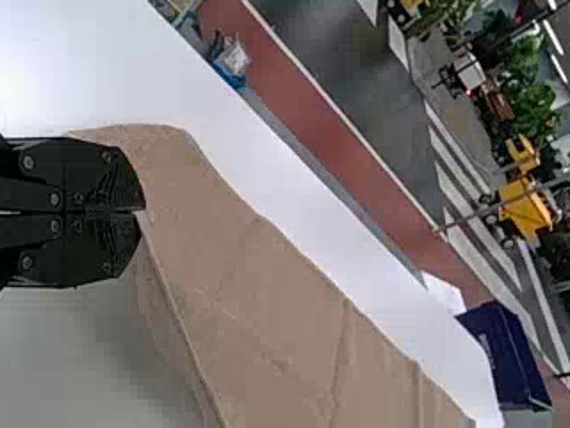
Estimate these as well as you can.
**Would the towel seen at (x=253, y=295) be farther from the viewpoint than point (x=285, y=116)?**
No.

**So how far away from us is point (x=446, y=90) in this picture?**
Around 8.07 meters.

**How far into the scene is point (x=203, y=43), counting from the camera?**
Around 2.16 meters.

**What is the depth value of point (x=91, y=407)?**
Around 0.27 meters.

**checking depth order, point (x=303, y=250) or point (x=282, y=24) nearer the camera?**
Point (x=303, y=250).

